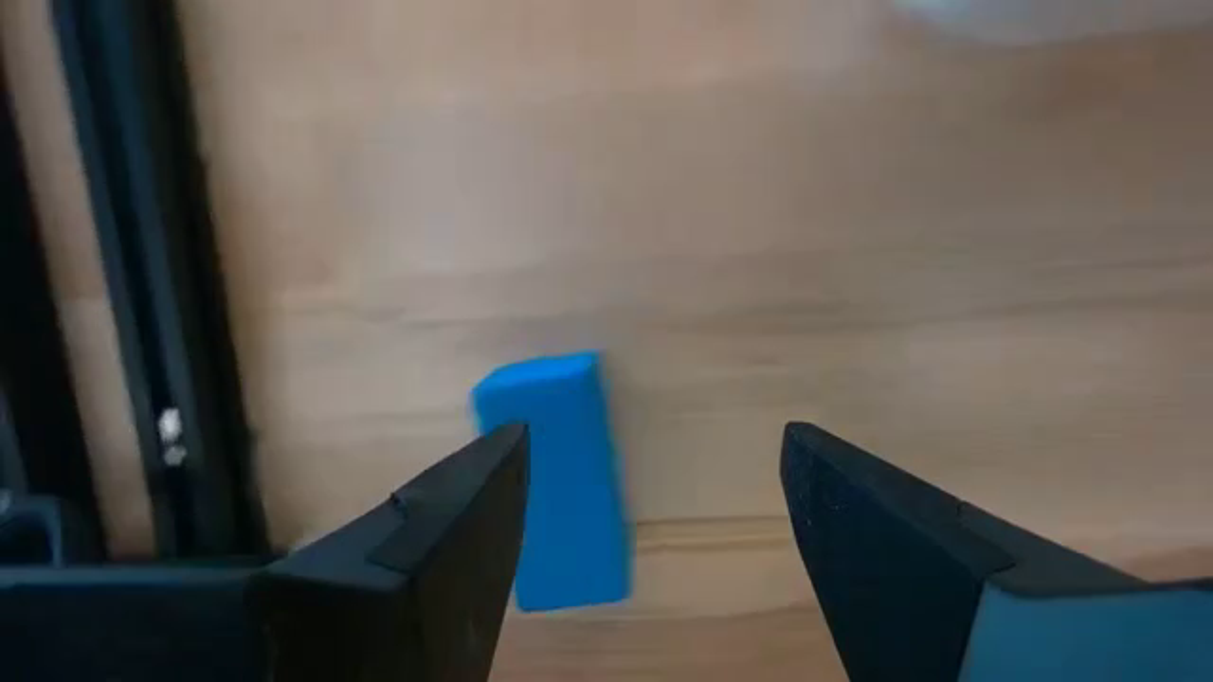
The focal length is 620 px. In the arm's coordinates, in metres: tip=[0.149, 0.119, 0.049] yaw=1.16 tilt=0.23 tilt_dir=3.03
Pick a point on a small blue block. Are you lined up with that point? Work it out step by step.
Small blue block: pixel (544, 391)
Going straight down, the gripper lands at: (663, 381)
Offset right in the image ≈ -0.031 m
Offset up in the image ≈ 0.001 m
Image right, in the arm's axes = (cos(yaw), sin(yaw)) = (cos(1.16), sin(1.16)) = (0.399, 0.917)
Image up, in the arm's axes = (-sin(yaw), cos(yaw)) = (-0.917, 0.399)
Move = offset right * image right + offset up * image up = -0.031 * (0.399, 0.917) + 0.001 * (-0.917, 0.399) = (-0.013, -0.028) m
Target = tip + move = (0.149, 0.119) + (-0.013, -0.028) = (0.136, 0.091) m
Length of the move = sqrt((-0.013)^2 + (-0.028)^2) = 0.031 m
Lined up (within 0.02 m)? 0.031 >= 0.02, so no
